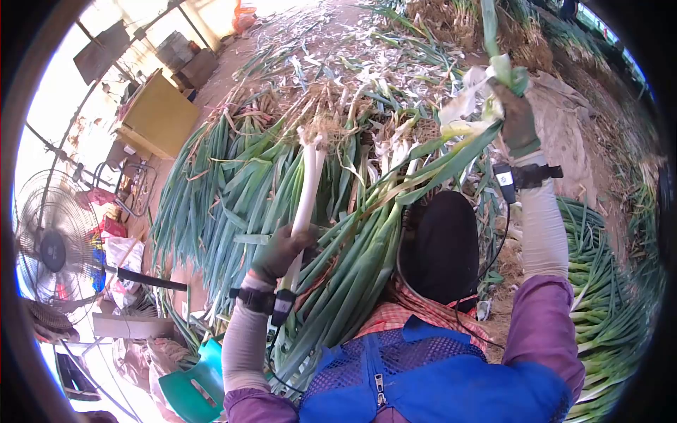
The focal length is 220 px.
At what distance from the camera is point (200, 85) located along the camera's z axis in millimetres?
1757

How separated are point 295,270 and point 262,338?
153 mm

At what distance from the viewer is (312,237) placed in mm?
392

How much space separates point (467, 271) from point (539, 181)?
29.1 centimetres

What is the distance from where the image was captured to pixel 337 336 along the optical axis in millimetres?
397

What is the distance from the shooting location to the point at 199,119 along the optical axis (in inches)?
62.86

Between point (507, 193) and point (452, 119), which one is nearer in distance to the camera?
point (507, 193)

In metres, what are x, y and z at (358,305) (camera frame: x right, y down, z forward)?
(0.034, 0.193, 0.450)

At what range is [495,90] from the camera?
24.1cm

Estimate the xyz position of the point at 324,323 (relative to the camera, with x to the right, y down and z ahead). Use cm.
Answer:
(-4.0, 23.4, 43.4)

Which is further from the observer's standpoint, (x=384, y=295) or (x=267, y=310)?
(x=384, y=295)

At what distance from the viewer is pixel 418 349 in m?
0.25

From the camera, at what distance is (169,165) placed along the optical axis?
148.3 centimetres

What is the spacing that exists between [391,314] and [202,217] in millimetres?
761

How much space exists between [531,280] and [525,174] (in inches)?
6.45

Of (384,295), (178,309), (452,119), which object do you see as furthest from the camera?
(178,309)

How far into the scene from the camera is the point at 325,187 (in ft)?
2.43

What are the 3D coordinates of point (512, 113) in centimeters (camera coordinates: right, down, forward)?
(26.0, -15.9, 22.8)

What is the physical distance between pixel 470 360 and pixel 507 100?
38.4 cm

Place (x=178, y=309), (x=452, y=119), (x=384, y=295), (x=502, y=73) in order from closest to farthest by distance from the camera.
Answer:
(x=502, y=73), (x=452, y=119), (x=384, y=295), (x=178, y=309)

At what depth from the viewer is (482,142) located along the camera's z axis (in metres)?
0.32

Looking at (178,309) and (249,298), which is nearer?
(249,298)

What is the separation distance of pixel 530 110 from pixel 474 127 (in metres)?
0.12
